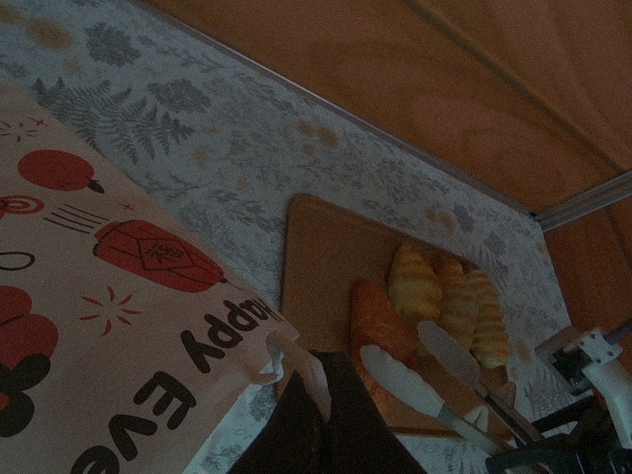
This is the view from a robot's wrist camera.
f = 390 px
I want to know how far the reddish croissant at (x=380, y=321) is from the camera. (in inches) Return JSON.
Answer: {"result_in": 16.9}
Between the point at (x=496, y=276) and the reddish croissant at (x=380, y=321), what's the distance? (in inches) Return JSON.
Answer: {"result_in": 14.2}
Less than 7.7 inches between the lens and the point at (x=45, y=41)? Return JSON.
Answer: {"result": false}
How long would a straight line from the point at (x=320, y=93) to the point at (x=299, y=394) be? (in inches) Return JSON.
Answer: {"result_in": 24.7}
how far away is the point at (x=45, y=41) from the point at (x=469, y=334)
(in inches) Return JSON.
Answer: {"result_in": 23.8}
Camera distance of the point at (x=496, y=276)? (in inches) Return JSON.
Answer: {"result_in": 27.1}
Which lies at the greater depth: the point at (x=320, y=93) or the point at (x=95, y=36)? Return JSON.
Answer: {"result": "point at (x=320, y=93)"}
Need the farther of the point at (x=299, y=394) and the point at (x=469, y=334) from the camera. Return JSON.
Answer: {"result": "point at (x=469, y=334)"}
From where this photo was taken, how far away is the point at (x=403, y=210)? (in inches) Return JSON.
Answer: {"result_in": 24.2}
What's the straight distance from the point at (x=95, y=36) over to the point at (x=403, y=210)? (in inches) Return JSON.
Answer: {"result_in": 18.4}
